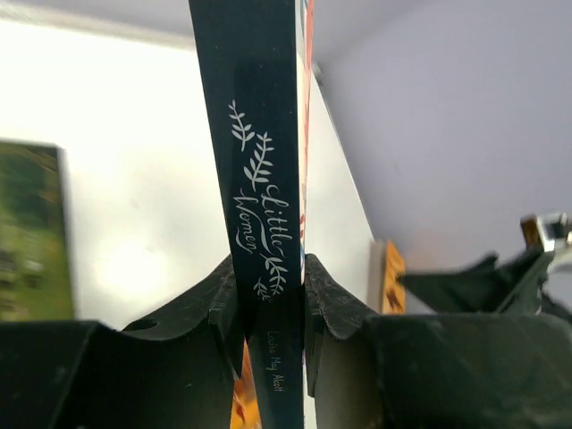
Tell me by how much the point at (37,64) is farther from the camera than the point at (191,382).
269 mm

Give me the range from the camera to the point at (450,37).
594 mm

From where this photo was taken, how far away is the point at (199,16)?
65 mm

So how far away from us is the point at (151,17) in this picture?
416 mm

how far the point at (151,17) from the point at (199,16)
432 mm

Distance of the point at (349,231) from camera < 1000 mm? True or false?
true

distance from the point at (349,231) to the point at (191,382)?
603 mm

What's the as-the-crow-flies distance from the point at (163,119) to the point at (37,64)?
127 mm

